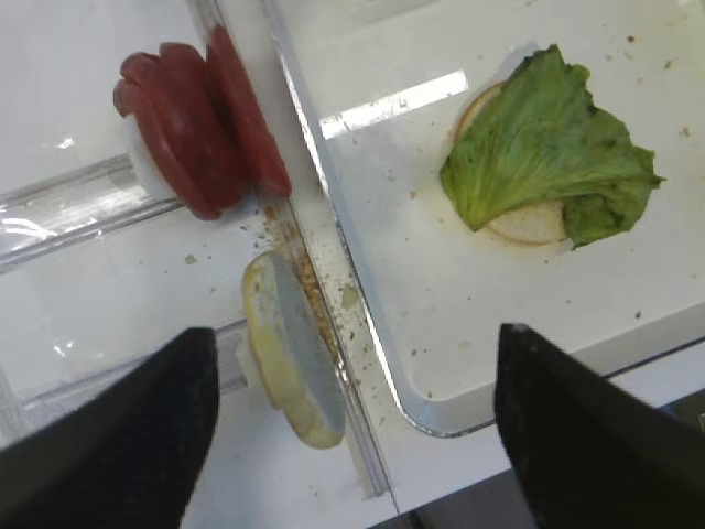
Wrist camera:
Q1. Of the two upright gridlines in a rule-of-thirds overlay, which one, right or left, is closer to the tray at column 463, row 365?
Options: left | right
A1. right

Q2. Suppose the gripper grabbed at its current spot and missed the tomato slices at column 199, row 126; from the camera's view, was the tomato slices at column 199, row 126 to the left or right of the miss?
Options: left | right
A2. left

